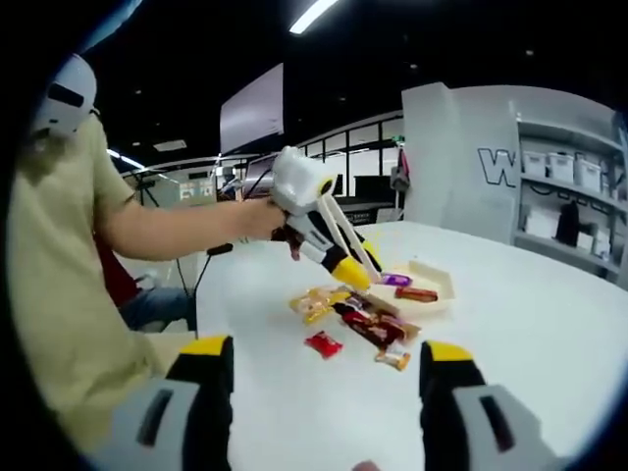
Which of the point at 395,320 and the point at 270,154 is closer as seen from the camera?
the point at 395,320

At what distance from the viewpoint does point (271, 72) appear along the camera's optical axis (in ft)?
2.11

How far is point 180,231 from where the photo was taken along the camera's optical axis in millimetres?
262

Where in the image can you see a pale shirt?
(69, 294)

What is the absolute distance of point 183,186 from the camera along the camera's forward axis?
13.390 feet

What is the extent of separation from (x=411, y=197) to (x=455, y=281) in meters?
2.52

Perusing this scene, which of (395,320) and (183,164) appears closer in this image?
(395,320)

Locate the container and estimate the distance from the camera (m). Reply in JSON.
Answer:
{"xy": [437, 283], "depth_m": 0.401}

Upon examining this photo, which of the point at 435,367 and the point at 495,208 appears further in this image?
the point at 495,208

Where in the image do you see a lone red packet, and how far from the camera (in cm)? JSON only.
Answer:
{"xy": [323, 344], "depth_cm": 24.7}

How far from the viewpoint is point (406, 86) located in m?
2.22

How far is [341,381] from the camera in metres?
0.20

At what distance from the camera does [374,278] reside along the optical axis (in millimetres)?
283

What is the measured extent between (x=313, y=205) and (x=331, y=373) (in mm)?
213

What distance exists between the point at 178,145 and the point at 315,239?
5552mm

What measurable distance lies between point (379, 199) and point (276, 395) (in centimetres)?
306.0

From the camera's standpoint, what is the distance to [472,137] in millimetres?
1791

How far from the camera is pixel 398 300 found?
354 mm

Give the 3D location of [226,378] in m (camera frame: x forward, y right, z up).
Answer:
(0.071, -0.044, -0.060)

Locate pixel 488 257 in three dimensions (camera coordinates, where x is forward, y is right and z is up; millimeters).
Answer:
(564, 592, -45)
